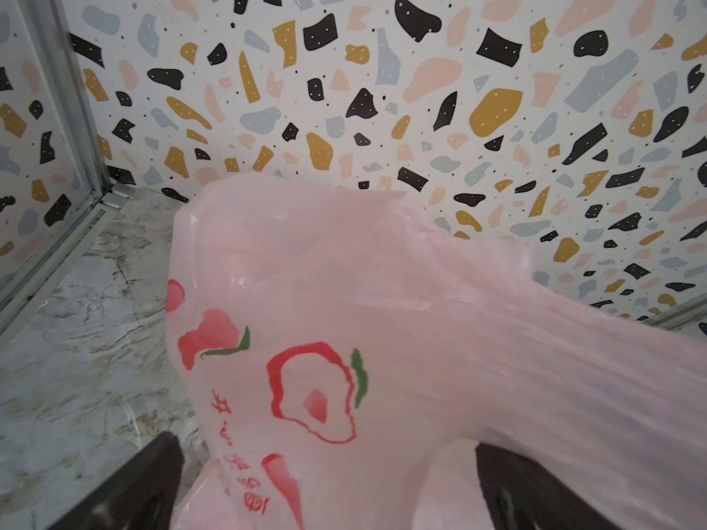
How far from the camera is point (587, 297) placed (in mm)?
696

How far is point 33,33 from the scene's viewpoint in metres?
0.34

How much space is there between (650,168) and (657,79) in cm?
13.3

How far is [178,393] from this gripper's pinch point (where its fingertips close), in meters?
0.36

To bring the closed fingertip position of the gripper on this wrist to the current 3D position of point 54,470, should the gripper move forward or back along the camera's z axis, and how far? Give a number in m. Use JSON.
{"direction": "forward", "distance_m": 0.182}

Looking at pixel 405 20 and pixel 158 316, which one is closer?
pixel 405 20

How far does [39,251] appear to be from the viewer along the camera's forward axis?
0.42m

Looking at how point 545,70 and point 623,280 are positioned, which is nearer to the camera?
point 545,70

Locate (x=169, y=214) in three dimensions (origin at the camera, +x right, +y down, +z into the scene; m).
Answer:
(-0.330, -0.083, 0.508)

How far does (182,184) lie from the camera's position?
1.720ft

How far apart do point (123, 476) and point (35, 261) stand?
0.54 meters

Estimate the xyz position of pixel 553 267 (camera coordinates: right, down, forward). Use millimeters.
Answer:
(400, 6, 638)

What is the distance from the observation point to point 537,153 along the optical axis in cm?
47.6

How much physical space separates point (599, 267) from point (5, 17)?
97.2 cm

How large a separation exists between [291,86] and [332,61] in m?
0.06

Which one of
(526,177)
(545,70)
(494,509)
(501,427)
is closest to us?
(494,509)

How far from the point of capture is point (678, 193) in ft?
1.68

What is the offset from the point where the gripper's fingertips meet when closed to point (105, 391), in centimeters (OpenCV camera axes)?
(-29.2, 9.0, 23.6)

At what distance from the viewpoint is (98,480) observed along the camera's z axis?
0.932 ft

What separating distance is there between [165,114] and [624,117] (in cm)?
64.8

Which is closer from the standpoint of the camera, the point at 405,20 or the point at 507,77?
the point at 405,20

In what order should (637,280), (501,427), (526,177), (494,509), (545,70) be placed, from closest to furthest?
1. (494,509)
2. (501,427)
3. (545,70)
4. (526,177)
5. (637,280)

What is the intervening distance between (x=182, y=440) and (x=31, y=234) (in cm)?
38.3

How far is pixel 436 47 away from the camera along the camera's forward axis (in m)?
0.38

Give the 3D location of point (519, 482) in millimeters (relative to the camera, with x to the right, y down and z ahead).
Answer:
(40, 49, 73)

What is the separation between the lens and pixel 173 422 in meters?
0.34

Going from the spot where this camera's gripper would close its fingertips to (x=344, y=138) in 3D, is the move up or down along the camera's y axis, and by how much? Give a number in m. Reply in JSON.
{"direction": "up", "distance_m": 0.234}
